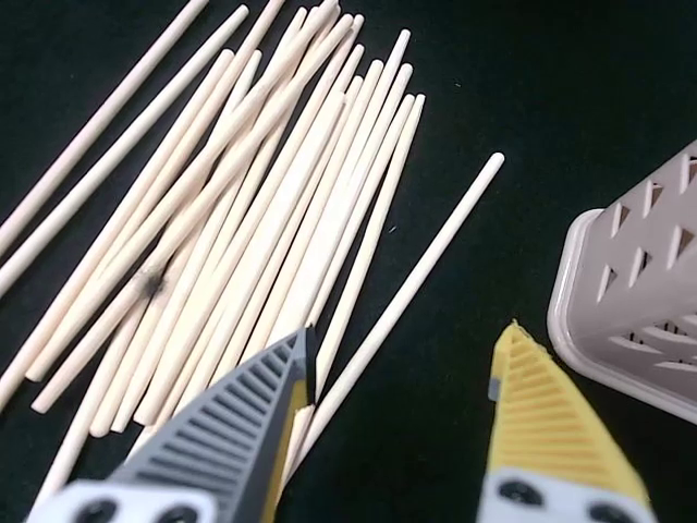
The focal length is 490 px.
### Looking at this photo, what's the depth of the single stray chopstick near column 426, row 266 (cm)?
18.9 cm

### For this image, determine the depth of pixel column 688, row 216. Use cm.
13.3 cm

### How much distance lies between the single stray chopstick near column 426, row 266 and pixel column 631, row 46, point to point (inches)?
6.5 in

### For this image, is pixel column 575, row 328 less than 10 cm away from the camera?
no

